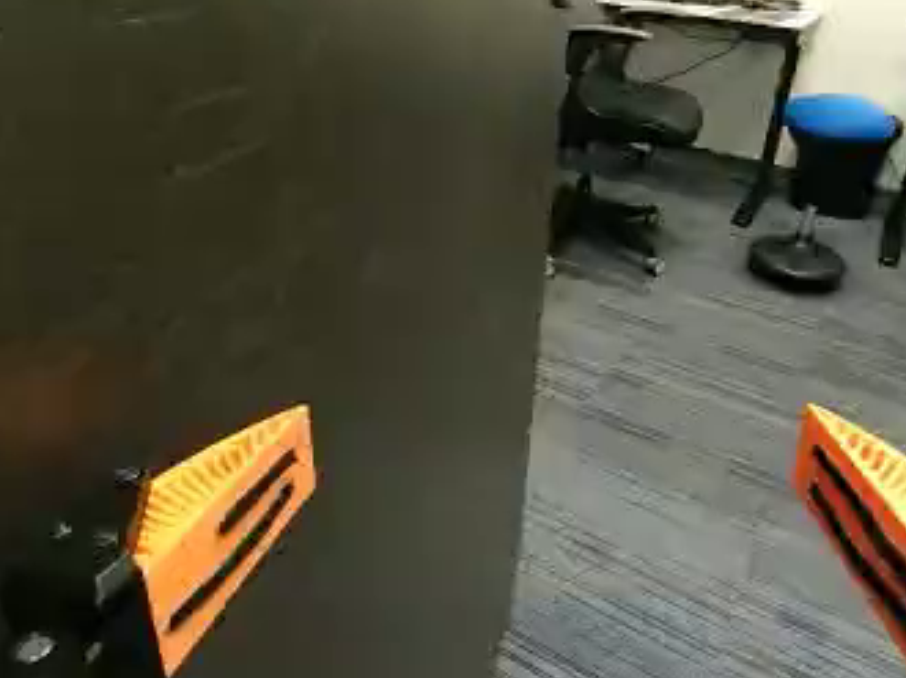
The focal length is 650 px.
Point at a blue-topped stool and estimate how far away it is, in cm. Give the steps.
Position in the image: (844, 135)
Edges: (778, 284), (852, 98)
Size in pixels = √((852 − 778)² + (284 − 98)²) = 200 px
True size ≈ 61.0 cm
Distance = focal length × true size ÷ size in pixels = 650 × 61.0 ÷ 200 = 198.2 cm
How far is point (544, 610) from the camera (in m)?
1.116
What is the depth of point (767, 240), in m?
2.298
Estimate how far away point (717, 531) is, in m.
1.288
